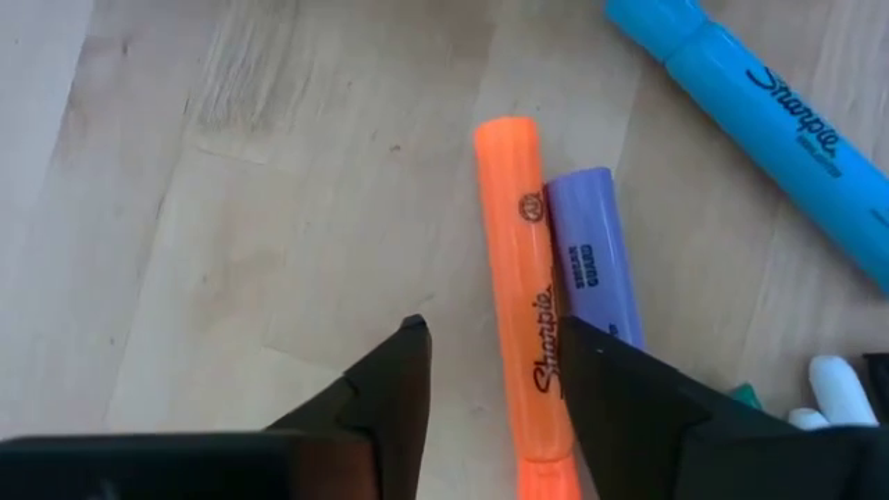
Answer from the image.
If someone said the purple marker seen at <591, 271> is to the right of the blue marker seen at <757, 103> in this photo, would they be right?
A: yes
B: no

B

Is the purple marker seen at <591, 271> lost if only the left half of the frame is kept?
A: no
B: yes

B

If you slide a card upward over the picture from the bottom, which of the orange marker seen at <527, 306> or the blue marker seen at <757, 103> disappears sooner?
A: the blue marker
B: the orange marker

B

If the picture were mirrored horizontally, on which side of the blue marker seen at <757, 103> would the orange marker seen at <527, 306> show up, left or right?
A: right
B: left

A

